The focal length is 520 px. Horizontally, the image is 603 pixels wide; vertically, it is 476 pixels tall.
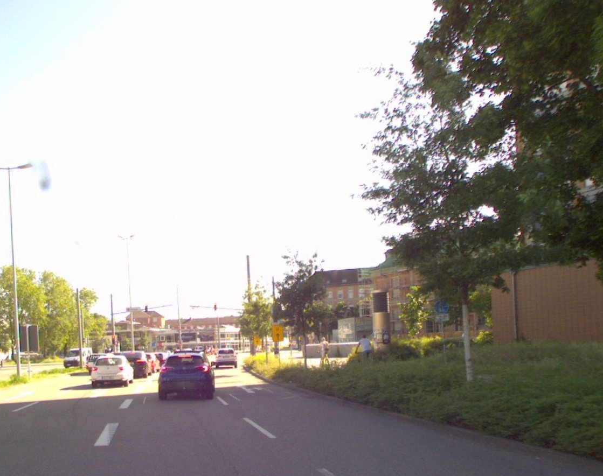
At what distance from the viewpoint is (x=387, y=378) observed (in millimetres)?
12539

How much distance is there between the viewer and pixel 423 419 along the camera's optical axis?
396 inches

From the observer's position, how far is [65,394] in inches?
701

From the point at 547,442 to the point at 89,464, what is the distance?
6.35 meters

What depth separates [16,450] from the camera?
23.6 feet

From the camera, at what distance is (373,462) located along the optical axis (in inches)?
263

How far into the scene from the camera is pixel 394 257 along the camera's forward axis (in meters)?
10.8

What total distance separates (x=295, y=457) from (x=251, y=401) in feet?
26.9

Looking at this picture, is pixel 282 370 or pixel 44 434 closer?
pixel 44 434

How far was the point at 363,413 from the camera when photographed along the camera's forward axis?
1181 cm

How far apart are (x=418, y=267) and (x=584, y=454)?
4299mm

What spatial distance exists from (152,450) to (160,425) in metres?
2.75

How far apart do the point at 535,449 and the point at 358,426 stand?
343cm

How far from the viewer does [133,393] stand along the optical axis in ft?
59.9

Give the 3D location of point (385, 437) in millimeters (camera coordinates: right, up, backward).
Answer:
(1410, -3310, -8715)

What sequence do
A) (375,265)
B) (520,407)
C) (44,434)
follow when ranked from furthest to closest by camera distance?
(375,265) > (44,434) > (520,407)

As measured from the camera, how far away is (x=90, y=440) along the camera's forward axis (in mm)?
8238

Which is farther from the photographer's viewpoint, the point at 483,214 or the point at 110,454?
the point at 483,214

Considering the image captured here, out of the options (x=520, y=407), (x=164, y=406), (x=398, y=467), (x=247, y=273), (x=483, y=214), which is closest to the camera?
(x=398, y=467)

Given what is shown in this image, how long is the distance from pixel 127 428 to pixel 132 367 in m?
15.4

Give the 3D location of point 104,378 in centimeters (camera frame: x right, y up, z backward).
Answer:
(-867, -594, -2140)

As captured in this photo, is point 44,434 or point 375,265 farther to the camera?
point 375,265

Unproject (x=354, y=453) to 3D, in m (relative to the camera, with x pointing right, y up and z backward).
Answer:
(0.76, -3.03, -7.26)
